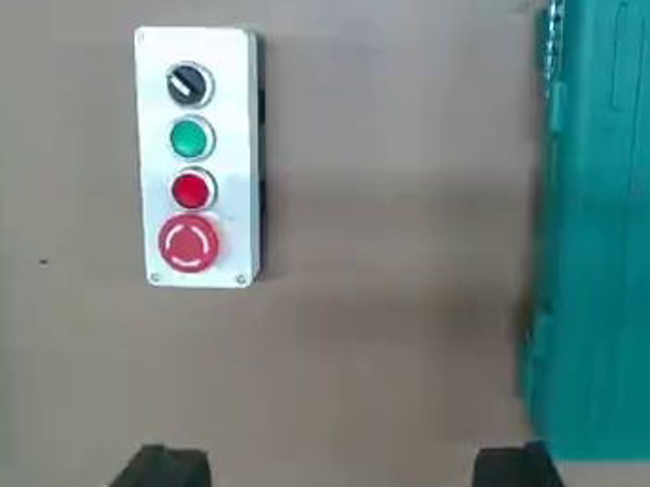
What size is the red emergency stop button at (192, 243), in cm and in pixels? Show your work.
Actual size ≈ 3.8 cm
Edge pixels: (160, 243), (218, 243)
Size in the image = 218 − 160 = 58 px
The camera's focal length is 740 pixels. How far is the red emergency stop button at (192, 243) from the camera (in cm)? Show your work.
Distance from the camera = focal length × actual size ÷ size in the image = 740 × 3.8 ÷ 58 = 48.5 cm
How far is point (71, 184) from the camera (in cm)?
54.4
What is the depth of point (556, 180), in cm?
48.6
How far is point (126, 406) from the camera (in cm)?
58.9
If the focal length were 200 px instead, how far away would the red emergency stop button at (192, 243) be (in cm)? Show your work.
Distance from the camera = focal length × actual size ÷ size in the image = 200 × 3.8 ÷ 58 = 13.1 cm
